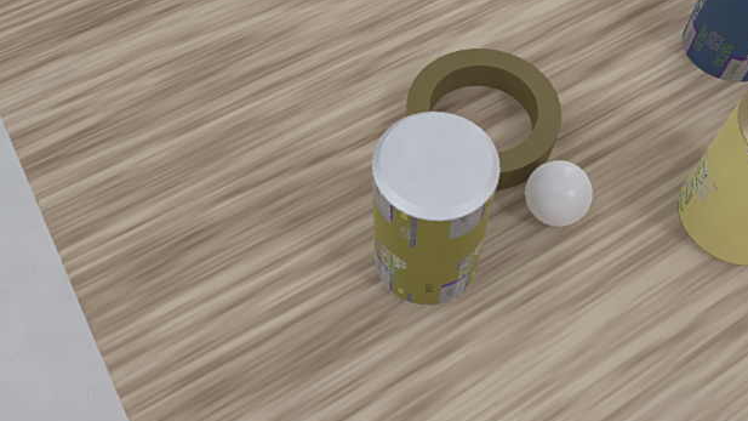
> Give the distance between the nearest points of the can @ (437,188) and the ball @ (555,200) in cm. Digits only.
4.0
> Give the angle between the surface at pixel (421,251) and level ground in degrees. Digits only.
90
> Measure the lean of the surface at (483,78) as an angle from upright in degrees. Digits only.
0
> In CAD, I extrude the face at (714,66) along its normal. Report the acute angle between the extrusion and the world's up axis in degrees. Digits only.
89
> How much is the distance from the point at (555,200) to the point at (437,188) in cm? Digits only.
12.5
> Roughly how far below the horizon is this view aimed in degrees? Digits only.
61
